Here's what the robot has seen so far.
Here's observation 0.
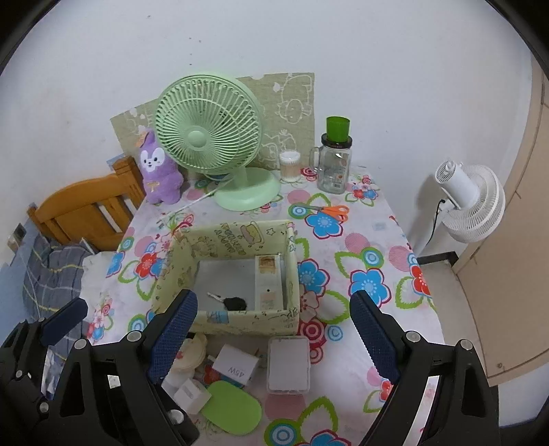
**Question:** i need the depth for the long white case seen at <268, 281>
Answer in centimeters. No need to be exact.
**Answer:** approximately 34 centimetres

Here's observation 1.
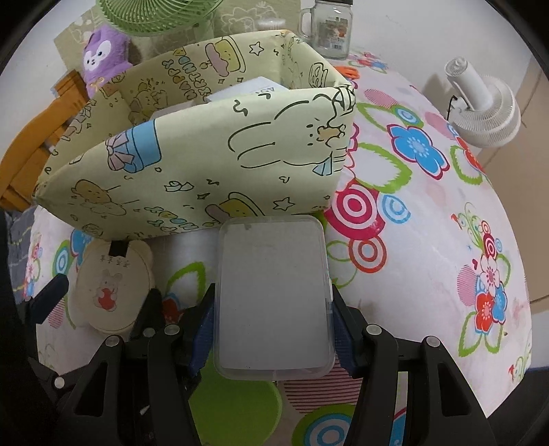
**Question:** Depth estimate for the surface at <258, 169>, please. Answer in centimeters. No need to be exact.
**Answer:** approximately 10 centimetres

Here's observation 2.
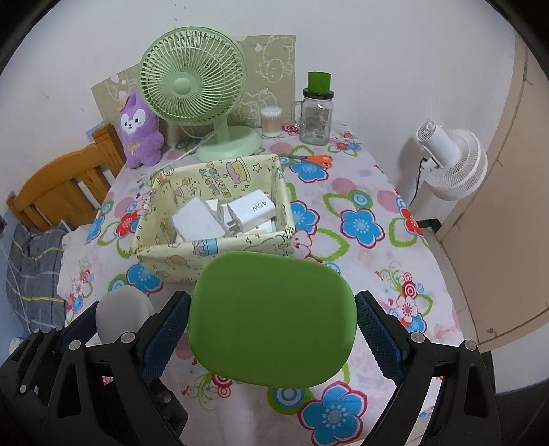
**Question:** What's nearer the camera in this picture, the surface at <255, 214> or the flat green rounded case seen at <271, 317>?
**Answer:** the flat green rounded case seen at <271, 317>

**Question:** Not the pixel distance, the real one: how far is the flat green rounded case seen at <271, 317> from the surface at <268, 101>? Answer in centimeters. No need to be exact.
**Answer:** approximately 59 centimetres

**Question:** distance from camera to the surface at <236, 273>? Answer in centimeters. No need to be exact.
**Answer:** approximately 11 centimetres

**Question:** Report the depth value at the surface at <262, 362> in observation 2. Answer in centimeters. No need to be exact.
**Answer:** approximately 9 centimetres

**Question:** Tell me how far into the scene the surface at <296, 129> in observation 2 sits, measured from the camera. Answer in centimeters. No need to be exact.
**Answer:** approximately 56 centimetres

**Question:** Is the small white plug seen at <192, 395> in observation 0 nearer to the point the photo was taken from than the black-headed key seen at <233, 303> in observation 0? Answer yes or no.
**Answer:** yes

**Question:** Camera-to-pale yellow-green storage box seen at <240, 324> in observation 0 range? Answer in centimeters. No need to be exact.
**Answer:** approximately 25 centimetres

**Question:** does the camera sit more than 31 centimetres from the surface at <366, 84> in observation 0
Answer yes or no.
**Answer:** yes

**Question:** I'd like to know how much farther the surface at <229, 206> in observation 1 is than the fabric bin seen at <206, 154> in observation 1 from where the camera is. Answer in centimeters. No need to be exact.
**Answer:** approximately 4 centimetres

